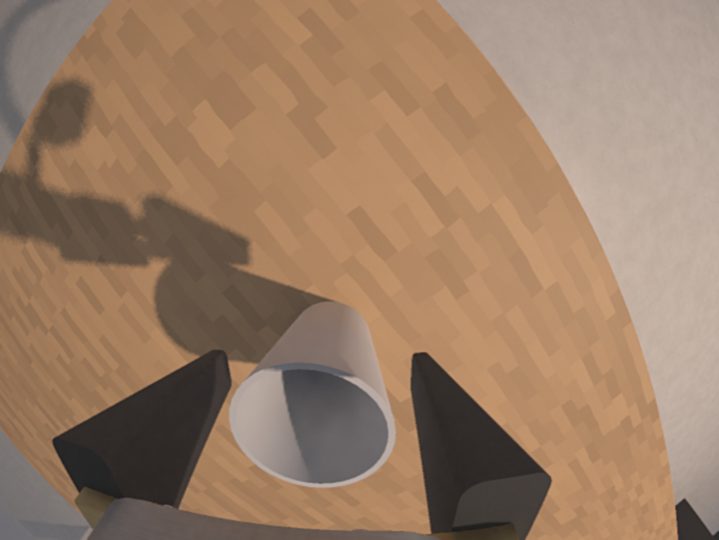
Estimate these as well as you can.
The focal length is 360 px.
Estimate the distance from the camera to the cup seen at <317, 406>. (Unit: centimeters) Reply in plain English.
That's 20.2 cm.
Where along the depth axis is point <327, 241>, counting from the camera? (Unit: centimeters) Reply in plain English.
It's roughly 21.7 cm from the lens.
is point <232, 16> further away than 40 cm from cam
no
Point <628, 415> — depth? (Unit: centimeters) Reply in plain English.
It's roughly 25.2 cm from the lens.
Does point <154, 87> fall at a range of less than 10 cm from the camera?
no
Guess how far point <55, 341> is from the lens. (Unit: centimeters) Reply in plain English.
Maybe 24.8 cm.
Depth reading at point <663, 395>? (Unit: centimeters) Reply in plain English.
Roughly 106.8 cm.
